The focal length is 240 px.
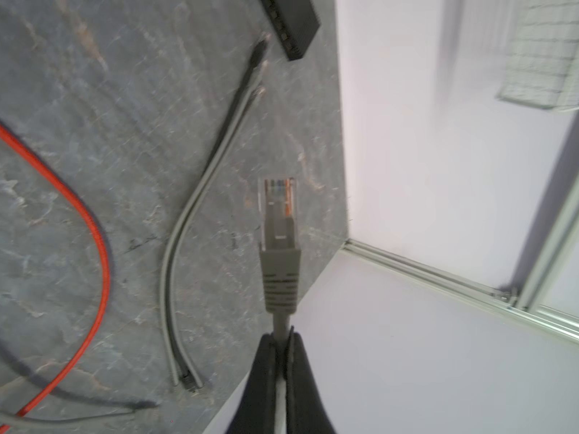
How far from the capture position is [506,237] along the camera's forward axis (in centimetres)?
50.9

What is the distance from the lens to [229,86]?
0.298m

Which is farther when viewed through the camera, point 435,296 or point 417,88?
point 435,296

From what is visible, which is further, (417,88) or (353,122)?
(353,122)

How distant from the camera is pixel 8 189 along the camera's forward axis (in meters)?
0.174

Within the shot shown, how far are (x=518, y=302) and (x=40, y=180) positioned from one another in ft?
2.580

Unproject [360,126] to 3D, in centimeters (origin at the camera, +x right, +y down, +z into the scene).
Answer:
(15.9, -19.0, 55.0)

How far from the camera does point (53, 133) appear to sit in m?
0.185

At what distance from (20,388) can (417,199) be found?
2.200ft

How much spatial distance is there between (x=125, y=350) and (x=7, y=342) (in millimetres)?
104

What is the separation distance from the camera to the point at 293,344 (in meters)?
0.085

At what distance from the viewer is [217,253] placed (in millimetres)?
349

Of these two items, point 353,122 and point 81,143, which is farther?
point 353,122

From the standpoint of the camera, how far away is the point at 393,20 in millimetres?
415

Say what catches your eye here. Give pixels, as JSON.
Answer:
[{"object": "grey plug", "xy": [278, 210]}]

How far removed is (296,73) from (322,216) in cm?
28.9

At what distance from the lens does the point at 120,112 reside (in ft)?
0.711

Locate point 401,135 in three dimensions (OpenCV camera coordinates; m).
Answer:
(0.232, -0.159, 0.516)
